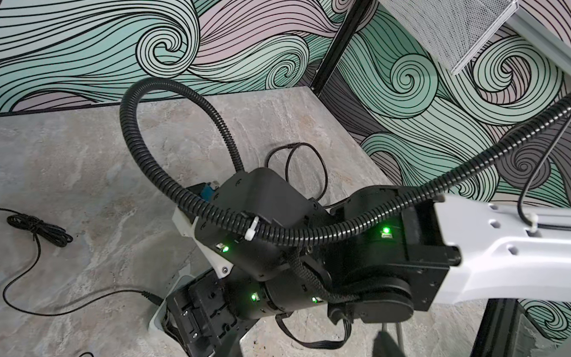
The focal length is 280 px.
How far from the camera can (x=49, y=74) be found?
1.505 feet

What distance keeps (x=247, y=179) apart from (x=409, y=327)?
1.487 feet

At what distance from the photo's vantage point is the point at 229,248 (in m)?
0.194

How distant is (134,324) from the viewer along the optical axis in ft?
1.129

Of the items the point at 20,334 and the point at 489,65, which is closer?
the point at 20,334

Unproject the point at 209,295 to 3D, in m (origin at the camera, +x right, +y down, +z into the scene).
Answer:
(-0.069, 0.100, 0.267)

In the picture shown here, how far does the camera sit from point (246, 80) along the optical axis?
729 mm

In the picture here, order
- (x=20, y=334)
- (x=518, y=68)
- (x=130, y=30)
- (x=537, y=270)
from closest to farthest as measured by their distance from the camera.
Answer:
(x=537, y=270) → (x=20, y=334) → (x=130, y=30) → (x=518, y=68)

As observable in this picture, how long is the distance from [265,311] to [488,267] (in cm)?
17.2

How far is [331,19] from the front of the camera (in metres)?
0.758

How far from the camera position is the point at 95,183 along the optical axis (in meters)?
0.427

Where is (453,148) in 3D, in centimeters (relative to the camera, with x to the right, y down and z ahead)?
(42.7, -7.0, 69.2)

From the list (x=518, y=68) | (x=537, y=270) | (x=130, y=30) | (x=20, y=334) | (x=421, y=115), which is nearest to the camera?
(x=537, y=270)

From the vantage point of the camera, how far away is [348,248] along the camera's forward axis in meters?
0.197

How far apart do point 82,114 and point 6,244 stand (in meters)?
0.218

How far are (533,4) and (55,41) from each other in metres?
0.824

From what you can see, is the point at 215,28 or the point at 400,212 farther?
the point at 215,28

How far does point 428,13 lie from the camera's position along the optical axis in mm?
579

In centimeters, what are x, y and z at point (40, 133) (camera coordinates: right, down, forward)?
(-34.9, -6.1, 43.9)

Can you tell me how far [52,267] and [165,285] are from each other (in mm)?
122

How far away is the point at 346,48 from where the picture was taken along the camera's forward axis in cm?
82.8

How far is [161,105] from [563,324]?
99.1 centimetres

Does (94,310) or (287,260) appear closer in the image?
(287,260)
